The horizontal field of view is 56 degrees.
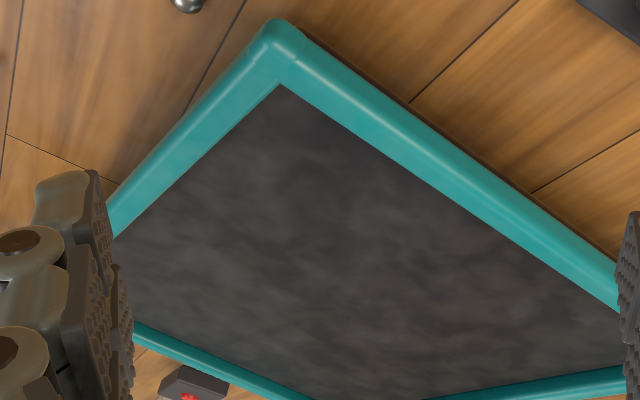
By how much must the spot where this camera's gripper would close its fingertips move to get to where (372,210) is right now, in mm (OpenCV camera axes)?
(32, -3, 342)

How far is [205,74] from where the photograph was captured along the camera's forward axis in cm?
47.6

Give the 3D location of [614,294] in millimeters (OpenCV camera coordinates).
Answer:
(231, 74, 476)

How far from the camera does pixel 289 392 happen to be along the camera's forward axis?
2.974 feet

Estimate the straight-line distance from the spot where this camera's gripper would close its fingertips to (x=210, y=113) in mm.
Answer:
275

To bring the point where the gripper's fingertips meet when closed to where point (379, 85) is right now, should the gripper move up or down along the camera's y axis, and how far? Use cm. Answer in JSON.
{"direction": "up", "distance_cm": 8.8}

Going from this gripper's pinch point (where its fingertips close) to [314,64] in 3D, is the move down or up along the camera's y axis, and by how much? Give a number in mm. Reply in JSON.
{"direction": "up", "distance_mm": 90}

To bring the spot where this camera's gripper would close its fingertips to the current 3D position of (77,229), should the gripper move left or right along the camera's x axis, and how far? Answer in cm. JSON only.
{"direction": "left", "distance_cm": 5.7}

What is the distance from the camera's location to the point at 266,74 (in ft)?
1.18

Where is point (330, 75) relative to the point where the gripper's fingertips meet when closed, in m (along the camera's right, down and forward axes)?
(-0.004, -0.084, 0.213)

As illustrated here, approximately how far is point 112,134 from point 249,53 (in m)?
0.26

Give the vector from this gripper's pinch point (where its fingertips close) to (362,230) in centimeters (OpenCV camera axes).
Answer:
(2.5, 1.5, 36.9)

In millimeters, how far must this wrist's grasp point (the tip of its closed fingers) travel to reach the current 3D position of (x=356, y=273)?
437

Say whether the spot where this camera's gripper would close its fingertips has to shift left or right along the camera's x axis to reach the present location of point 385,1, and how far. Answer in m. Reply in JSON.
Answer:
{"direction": "right", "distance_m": 0.031}

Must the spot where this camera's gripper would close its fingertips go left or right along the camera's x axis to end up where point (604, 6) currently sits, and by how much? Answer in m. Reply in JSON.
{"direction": "right", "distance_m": 0.145}

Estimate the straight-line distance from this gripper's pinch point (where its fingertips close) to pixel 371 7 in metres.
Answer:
0.28

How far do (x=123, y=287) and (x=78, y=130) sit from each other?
0.47 meters

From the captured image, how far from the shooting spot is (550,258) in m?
0.45

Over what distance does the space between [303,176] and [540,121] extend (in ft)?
0.59

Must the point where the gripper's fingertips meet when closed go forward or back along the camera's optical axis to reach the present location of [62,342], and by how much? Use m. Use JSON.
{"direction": "back", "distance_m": 0.051}
